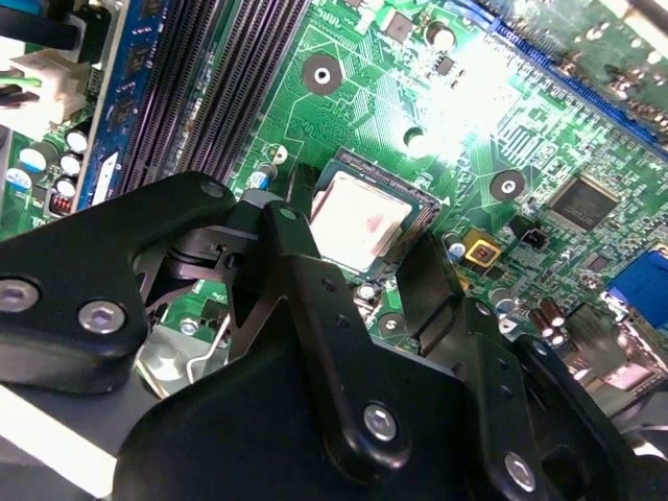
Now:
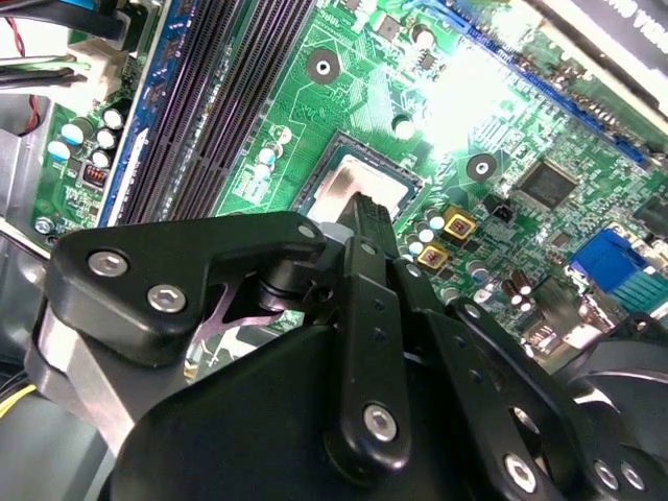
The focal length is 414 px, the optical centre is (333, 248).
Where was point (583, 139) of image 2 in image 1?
[627, 150]
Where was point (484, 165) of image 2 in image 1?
[511, 183]
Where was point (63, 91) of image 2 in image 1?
[11, 112]
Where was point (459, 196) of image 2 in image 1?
[482, 219]
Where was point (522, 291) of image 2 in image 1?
[554, 323]
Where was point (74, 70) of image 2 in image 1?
[22, 87]
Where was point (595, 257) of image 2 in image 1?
[638, 283]
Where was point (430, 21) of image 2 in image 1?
[448, 17]
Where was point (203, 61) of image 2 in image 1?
[179, 71]
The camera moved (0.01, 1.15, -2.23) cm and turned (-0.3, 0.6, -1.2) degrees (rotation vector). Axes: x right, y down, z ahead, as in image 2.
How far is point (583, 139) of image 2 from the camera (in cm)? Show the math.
Same point in image 1: (627, 150)
Lens distortion: small
Without the rotation = (627, 150) rotated by (0.3, -0.6, 1.2) degrees = (623, 155)
Shift in x = 623 − 583 = 40 px
Pixels from centre = 623 − 333 = 290 px
Depth = (focal length × move right − pixels from centre × move ahead) ÷ shift = (414 × 0.01 − 290 × (-2.23)) ÷ 40 = (4.14 − (-646.7)) ÷ 40 = 650.84 ÷ 40 = 16.3 cm
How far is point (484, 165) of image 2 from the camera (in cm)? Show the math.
Same point in image 1: (511, 183)
Lens distortion: small
Without the rotation = (511, 183) rotated by (0.3, -0.6, 1.2) degrees = (507, 185)
Shift in x = 507 − 484 = 23 px
Pixels from centre = 507 − 333 = 174 px
Depth = (focal length × move right − pixels from centre × move ahead) ÷ shift = (414 × 0.01 − 174 × (-2.23)) ÷ 23 = (4.14 − (-388.02)) ÷ 23 = 392.16 ÷ 23 = 17.1 cm
